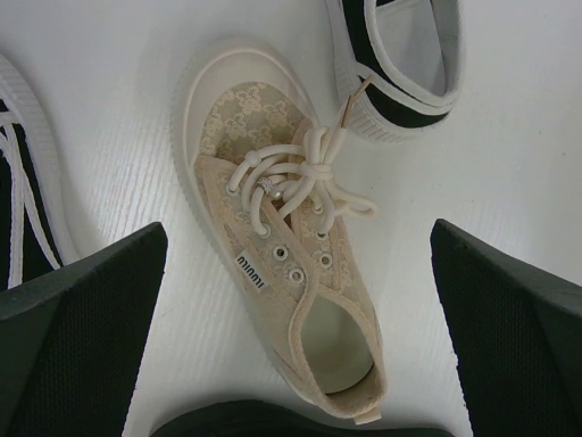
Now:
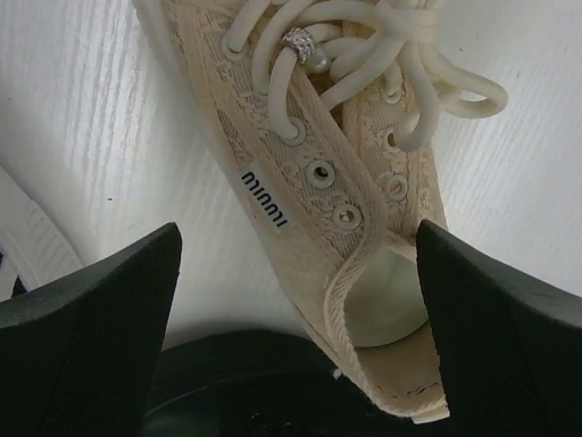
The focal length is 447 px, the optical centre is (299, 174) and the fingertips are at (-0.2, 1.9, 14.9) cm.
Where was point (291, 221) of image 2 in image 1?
[266, 283]
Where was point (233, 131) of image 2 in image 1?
[232, 234]
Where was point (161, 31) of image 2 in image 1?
[194, 184]
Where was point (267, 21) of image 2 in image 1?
[248, 175]
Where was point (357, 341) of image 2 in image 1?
[323, 384]
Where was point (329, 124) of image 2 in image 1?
[282, 224]
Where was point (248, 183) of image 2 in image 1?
[241, 263]
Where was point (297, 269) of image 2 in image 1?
[271, 316]
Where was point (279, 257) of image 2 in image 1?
[260, 311]
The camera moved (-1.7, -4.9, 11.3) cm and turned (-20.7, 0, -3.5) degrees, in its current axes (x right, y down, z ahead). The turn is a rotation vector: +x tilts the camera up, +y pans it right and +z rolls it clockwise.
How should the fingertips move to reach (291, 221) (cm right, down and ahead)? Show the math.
Match in image 1: (266, 283)
Lens distortion: small
With the camera's turn undone = (266, 283) rotated by (20.7, 0, 3.5) degrees = (265, 117)
Parallax in y = 117 - 221 = -104 px
Pixels from centre = 117 - 174 = -57 px
Depth = (focal length * move down - pixels from centre * move ahead) / parallax = (447 * (-4.9) - (-57) * 11.3) / (-104) = (-2190.3 - (-644.1)) / (-104) = -1546.2 / (-104) = 14.9 cm
Right of the camera = (x - centre x) * depth / focal length = (291 - 299) * 14.9 / 447 = -0.3 cm
Down from the camera = (y - centre y) * depth / focal length = (221 - 174) * 14.9 / 447 = 1.6 cm
Offset = (right, down, depth) - fingertips = (-0.3, 1.6, 14.9) - (-0.2, 1.9, 14.9) = (-0.1, -0.3, 0.0) cm
Between the fingers? yes
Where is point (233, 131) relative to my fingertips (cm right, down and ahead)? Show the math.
Match in image 1: (232, 234)
Lens distortion: small
With the camera's turn undone = (232, 234) rotated by (20.7, 0, 3.5) degrees = (232, 66)
Parallax in y = 66 - 131 = -65 px
Pixels from centre = 66 - 174 = -108 px
Depth = (focal length * move down - pixels from centre * move ahead) / parallax = (447 * (-4.9) - (-108) * 11.3) / (-65) = (-2190.3 - (-1220.4)) / (-65) = -969.9 / (-65) = 14.9 cm
Right of the camera = (x - centre x) * depth / focal length = (233 - 299) * 14.9 / 447 = -2.2 cm
Down from the camera = (y - centre y) * depth / focal length = (131 - 174) * 14.9 / 447 = -1.4 cm
Offset = (right, down, depth) - fingertips = (-2.2, -1.4, 14.9) - (-0.2, 1.9, 14.9) = (-2.0, -3.3, 0.0) cm
Between the fingers? no
